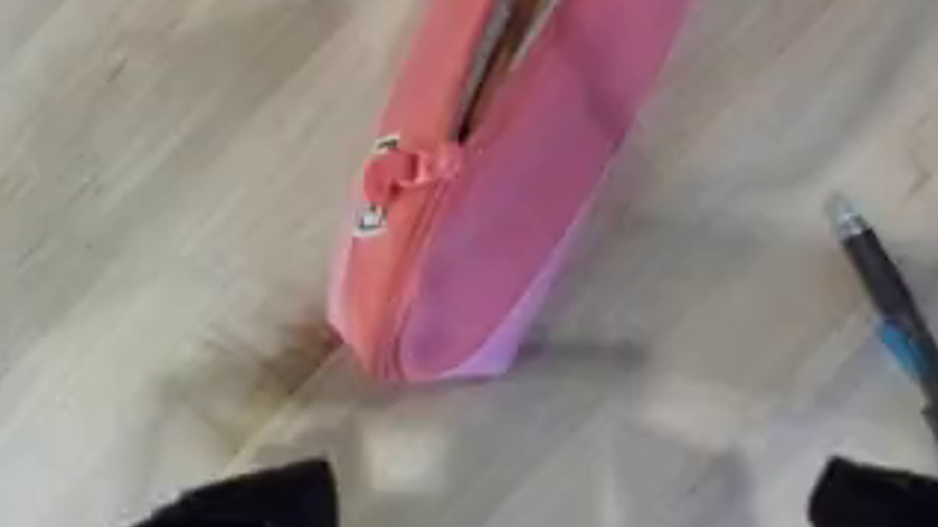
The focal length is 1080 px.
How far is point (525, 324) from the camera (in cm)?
40.5
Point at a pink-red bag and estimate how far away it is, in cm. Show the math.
Pixel: (501, 125)
Endpoints: (404, 68), (613, 151)
Apparent span = sqrt((613 - 404)^2 + (151 - 68)^2) = 225 px
Real span ≈ 7.8 cm
Depth = focal length * real span / apparent span = 1080 * 7.8 / 225 = 37.4 cm
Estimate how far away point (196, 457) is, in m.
0.438
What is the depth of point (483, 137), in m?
0.342
